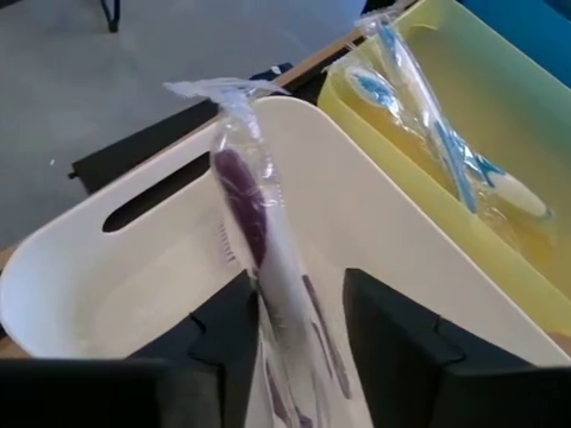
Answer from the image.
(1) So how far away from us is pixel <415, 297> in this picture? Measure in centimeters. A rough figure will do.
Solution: 18 cm
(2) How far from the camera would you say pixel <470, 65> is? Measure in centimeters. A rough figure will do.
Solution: 27 cm
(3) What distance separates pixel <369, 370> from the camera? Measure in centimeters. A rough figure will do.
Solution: 9 cm
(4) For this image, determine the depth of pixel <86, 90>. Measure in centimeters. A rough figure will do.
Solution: 119 cm
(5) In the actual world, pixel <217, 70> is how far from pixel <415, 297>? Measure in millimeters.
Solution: 1324 mm
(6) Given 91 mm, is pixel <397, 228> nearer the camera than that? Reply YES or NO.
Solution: NO
